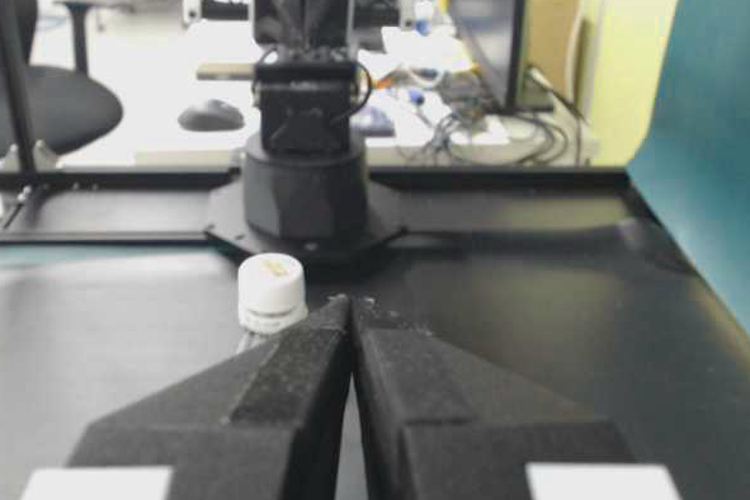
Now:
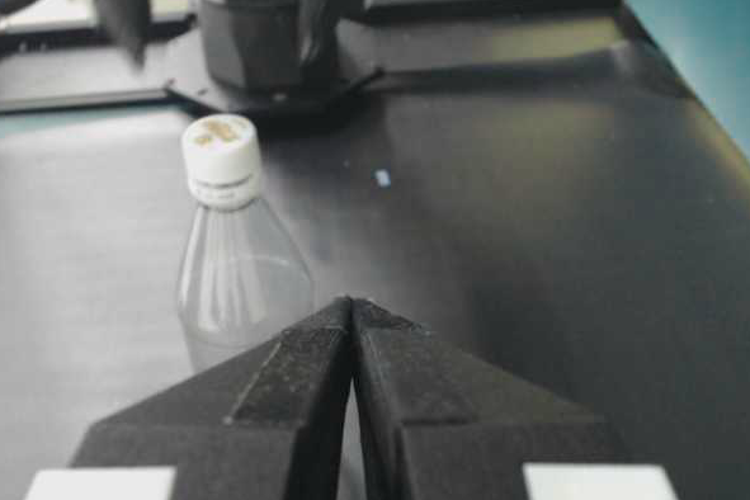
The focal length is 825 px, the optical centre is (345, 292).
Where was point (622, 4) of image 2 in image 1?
[630, 186]
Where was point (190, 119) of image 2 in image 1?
[228, 260]
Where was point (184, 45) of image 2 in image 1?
[226, 194]
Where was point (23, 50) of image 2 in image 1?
[76, 188]
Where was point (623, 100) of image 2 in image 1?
[629, 272]
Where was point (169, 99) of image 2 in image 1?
[208, 241]
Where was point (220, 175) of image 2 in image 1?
[268, 305]
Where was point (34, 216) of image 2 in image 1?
[74, 337]
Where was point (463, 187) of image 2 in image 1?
[478, 339]
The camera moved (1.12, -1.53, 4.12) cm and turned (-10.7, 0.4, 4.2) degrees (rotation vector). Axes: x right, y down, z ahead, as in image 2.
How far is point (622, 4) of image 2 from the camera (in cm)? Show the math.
Match in image 1: (630, 186)
Lens distortion: small
Corrected for the turn = (630, 186) rotated by (10.7, -0.4, -4.2) degrees = (622, 2)
Shift in y = 2 - 4 = -2 px, too small to triangulate
Depth by eye ~ 91.8 cm
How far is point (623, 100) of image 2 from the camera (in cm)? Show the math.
Match in image 1: (629, 272)
Lens distortion: small
Corrected for the turn = (629, 272) rotated by (10.7, -0.4, -4.2) degrees = (621, 94)
Shift in y = 94 - 100 = -6 px, too small to triangulate
Depth by eye ~ 75.1 cm
